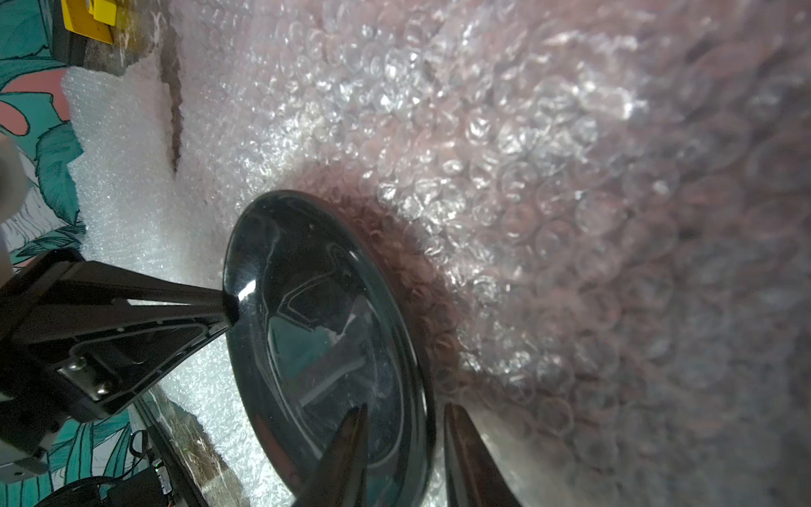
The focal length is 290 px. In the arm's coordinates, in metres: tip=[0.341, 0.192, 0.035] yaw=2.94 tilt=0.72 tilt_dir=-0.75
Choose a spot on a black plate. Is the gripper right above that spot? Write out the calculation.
Black plate: pixel (322, 349)
Spot straight below the gripper: (408, 417)
Offset right in the picture ~ -0.052 m
Offset up in the picture ~ 0.008 m
Picture right, in the arm's axes = (cos(yaw), sin(yaw)) = (cos(2.94), sin(2.94)) = (-0.980, 0.200)
Picture up, in the arm's axes = (-sin(yaw), cos(yaw)) = (-0.200, -0.980)
Move = offset right * picture right + offset up * picture up = -0.052 * (-0.980, 0.200) + 0.008 * (-0.200, -0.980) = (0.049, -0.018) m
Goal = tip + move = (0.341, 0.192) + (0.049, -0.018) = (0.390, 0.174) m
Distance to move = sqrt(0.049**2 + (-0.018)**2) = 0.052 m
Lined up (within 0.02 m)? 0.052 >= 0.02, so no
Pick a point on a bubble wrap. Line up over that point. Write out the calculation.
Bubble wrap: pixel (561, 155)
Spot straight below the gripper: (408, 417)
Offset right in the picture ~ 0.039 m
Offset up in the picture ~ 0.078 m
Picture right, in the arm's axes = (cos(yaw), sin(yaw)) = (cos(2.94), sin(2.94)) = (-0.980, 0.200)
Picture up, in the arm's axes = (-sin(yaw), cos(yaw)) = (-0.200, -0.980)
Move = offset right * picture right + offset up * picture up = 0.039 * (-0.980, 0.200) + 0.078 * (-0.200, -0.980) = (-0.054, -0.069) m
Goal = tip + move = (0.341, 0.192) + (-0.054, -0.069) = (0.287, 0.123) m
Distance to move = sqrt((-0.054)**2 + (-0.069)**2) = 0.088 m
Already lined up (within 0.02 m)? 0.088 >= 0.02, so no
